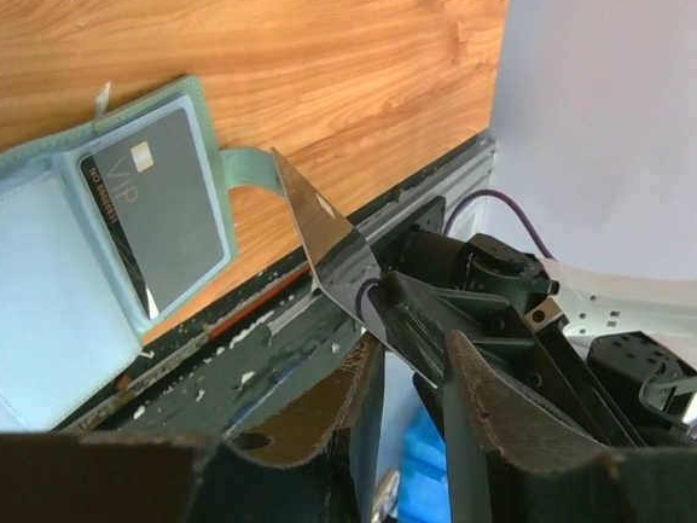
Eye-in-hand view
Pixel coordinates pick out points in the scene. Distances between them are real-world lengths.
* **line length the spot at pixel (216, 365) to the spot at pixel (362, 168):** 185 mm
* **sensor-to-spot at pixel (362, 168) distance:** 413 mm
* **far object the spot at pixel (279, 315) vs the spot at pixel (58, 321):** The spot at pixel (279, 315)
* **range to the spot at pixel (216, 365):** 327 mm
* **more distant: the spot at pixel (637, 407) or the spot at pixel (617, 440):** The spot at pixel (637, 407)
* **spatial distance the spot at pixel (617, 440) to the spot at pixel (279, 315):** 240 mm
